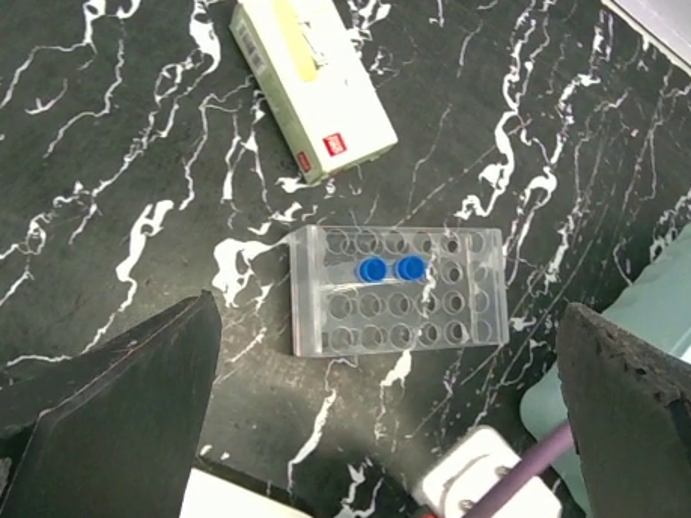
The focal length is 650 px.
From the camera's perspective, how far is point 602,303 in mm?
490

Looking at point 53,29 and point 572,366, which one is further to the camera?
point 53,29

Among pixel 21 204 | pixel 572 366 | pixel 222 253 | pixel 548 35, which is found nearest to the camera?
pixel 572 366

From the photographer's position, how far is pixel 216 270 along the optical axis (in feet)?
1.27

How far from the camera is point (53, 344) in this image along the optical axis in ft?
1.16

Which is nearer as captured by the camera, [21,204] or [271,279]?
[21,204]

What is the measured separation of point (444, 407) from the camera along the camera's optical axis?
1.411ft

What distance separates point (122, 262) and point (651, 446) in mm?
323

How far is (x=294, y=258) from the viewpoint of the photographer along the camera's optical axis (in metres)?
0.40

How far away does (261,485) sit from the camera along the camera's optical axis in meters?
0.38

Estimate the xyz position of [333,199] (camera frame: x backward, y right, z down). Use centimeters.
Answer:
(-41.8, -0.7, -3.8)

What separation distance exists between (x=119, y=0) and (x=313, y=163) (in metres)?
0.15

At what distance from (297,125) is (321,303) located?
0.347ft

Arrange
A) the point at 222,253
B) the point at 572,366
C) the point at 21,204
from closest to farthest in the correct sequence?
the point at 572,366 < the point at 21,204 < the point at 222,253

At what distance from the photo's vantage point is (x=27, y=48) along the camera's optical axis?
1.192 ft

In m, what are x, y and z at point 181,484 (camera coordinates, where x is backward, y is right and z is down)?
(-0.130, -0.032, 0.044)

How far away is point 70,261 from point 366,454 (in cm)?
20.6

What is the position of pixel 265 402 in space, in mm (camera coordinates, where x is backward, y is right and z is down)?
(-389, -46, 84)

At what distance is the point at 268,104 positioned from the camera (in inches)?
15.90

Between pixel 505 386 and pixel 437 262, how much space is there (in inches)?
4.45

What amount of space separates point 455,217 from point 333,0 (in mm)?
169

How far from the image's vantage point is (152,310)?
1.221ft
